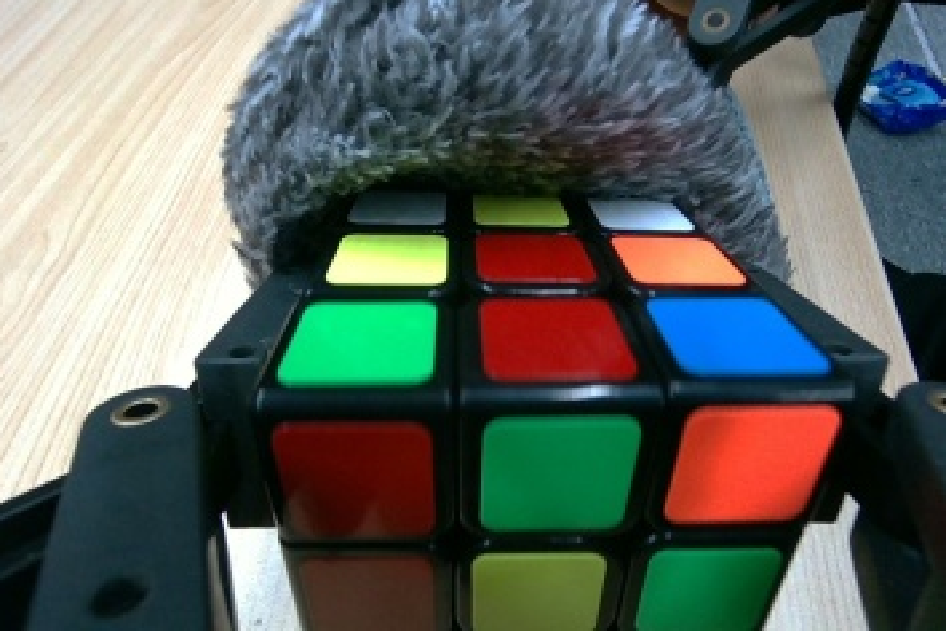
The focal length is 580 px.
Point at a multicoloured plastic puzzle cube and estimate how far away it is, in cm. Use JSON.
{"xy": [551, 402], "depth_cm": 6.1}
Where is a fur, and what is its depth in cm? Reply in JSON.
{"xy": [485, 89], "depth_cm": 9.2}
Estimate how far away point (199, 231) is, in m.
0.259
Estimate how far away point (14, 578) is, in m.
0.062
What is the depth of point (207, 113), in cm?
30.9
